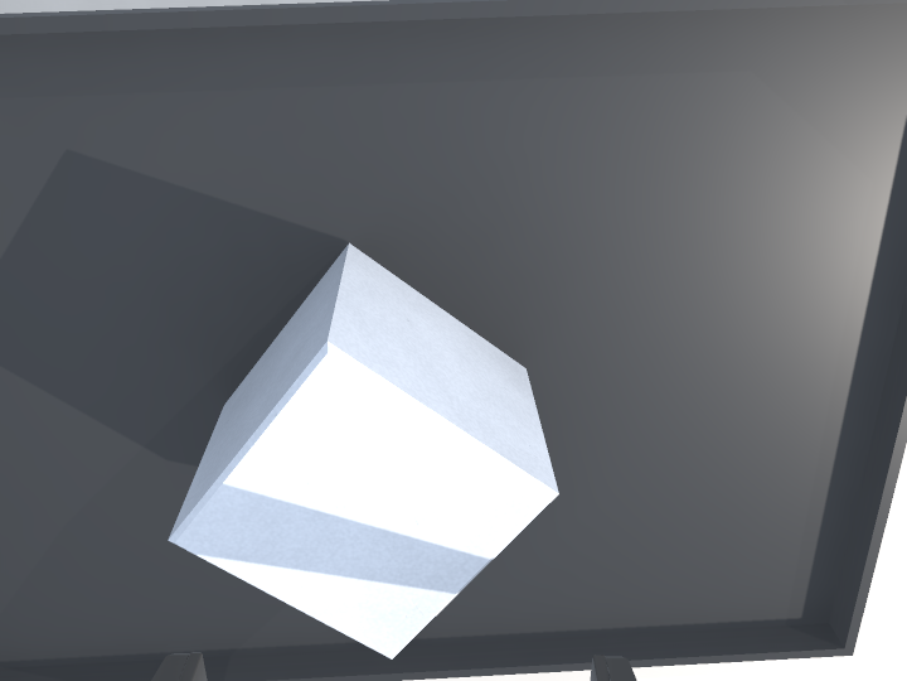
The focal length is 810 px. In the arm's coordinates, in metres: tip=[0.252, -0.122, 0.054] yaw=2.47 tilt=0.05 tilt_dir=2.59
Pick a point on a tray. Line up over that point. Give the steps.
Tray: at (529, 213)
Going straight down, the gripper lands at: (399, 608)
Offset right in the image ≈ 0.028 m
Offset up in the image ≈ 0.059 m
Image right, in the arm's axes = (cos(yaw), sin(yaw)) = (cos(2.47), sin(2.47)) = (-0.783, 0.622)
Image up, in the arm's axes = (-sin(yaw), cos(yaw)) = (-0.622, -0.783)
Move = offset right · image right + offset up · image up = 0.028 · (-0.783, 0.622) + 0.059 · (-0.622, -0.783) = (-0.059, -0.029) m
Goal = tip + move = (0.252, -0.122) + (-0.059, -0.029) = (0.193, -0.151) m
Length of the move = √((-0.059)² + (-0.029)²) = 0.066 m
Lined up to begin with (within 0.02 m)? 0.066 ≥ 0.02, so no
